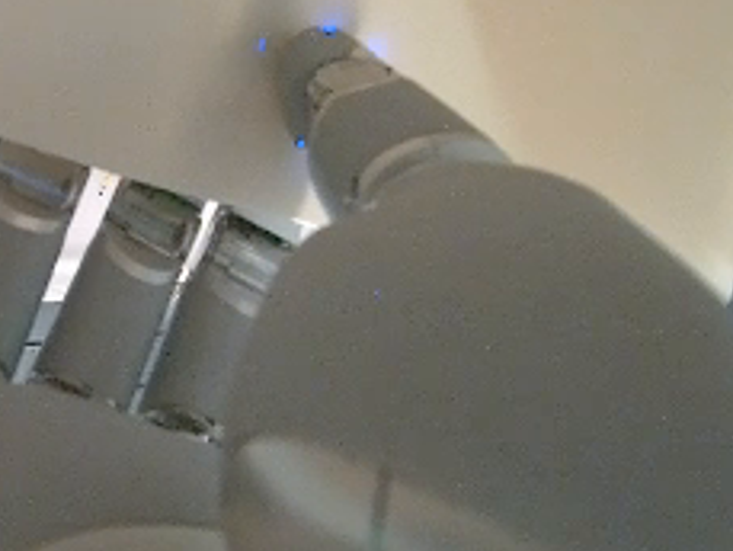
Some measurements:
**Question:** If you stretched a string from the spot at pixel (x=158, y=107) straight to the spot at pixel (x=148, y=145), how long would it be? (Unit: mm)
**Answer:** About 7 millimetres, straight-line.

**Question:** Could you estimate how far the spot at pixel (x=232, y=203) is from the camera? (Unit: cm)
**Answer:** Roughly 13.6 centimetres.

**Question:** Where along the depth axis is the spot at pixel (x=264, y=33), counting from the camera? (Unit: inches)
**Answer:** Depth: 5.3 inches.

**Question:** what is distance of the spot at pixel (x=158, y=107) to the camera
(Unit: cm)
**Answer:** Maybe 12.5 centimetres.

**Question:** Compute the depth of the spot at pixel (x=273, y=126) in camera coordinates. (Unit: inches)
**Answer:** Approximately 5.4 inches.

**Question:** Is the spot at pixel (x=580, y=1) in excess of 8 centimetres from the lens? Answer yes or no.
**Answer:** Yes.

